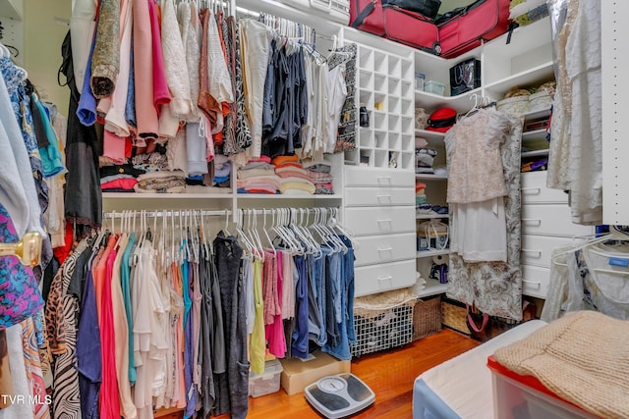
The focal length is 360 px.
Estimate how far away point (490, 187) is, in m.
2.47
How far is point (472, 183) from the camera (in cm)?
259.4
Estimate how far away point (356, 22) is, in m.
2.46
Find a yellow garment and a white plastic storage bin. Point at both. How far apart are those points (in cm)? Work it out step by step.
Yellow garment: at (257, 323), depth ≈ 198.9 cm
White plastic storage bin: at (265, 379), depth ≈ 215.6 cm
Offset across the image ≈ 38.4 cm
Depth offset = 215.6 - 198.9 = 16.7 cm
Straight-line distance = sqrt(offset across the image^2 + depth offset^2) = sqrt(38.4^2 + 16.7^2) = 41.9 cm
